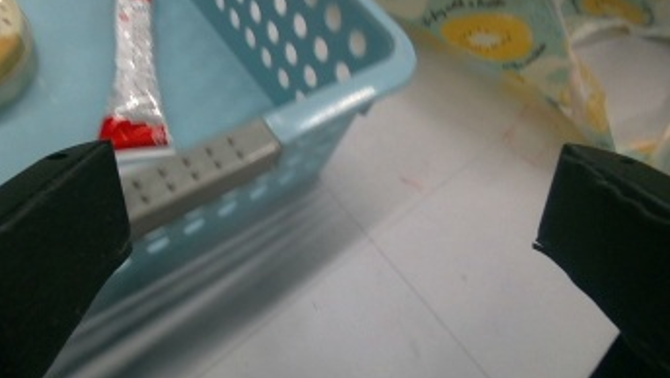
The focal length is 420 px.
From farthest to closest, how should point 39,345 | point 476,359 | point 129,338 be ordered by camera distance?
point 476,359 > point 129,338 > point 39,345

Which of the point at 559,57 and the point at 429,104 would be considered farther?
the point at 429,104

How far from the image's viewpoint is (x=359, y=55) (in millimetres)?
161

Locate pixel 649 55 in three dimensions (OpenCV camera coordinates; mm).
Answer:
(242, -103, 345)

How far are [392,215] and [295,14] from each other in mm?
104

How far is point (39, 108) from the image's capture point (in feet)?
0.598

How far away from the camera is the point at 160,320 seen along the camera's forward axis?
0.159m

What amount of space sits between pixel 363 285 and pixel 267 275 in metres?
0.043

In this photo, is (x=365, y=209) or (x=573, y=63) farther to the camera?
(x=573, y=63)

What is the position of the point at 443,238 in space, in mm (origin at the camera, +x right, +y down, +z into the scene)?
(53, 25, 215)

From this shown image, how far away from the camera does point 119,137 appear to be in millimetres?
174

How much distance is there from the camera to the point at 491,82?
0.285 m

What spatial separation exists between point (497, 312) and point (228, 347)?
0.125m

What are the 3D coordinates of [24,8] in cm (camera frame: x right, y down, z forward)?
(-16.0, -9.3, 20.5)

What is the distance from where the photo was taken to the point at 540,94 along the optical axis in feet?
0.894

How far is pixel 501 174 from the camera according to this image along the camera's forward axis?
0.247 meters

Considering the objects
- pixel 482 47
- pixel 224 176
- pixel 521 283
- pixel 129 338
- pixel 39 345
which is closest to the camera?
pixel 39 345

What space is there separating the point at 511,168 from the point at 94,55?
0.767ft

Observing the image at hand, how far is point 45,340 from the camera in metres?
0.061

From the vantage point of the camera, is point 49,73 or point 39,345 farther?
point 49,73

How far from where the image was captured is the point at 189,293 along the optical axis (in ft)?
0.549

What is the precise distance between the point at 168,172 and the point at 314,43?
0.327ft

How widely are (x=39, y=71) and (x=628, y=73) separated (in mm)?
383
